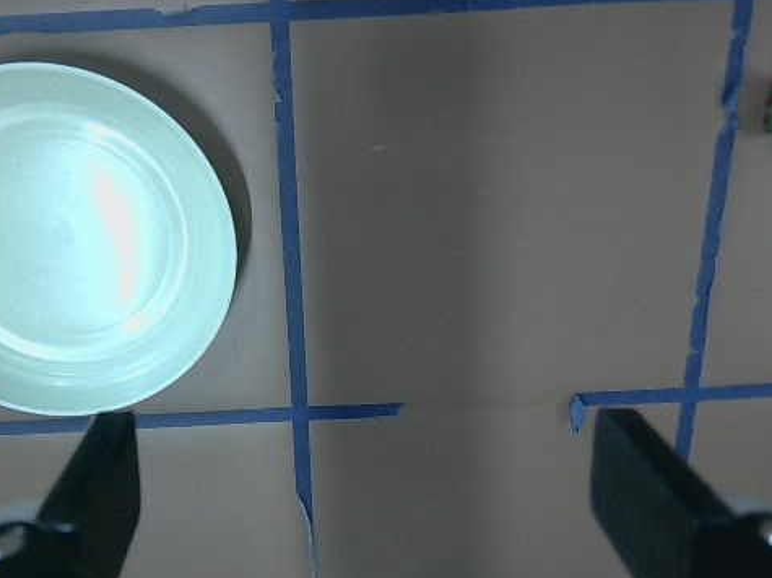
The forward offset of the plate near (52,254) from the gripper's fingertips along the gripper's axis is 26 cm.
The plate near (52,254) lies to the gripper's left.
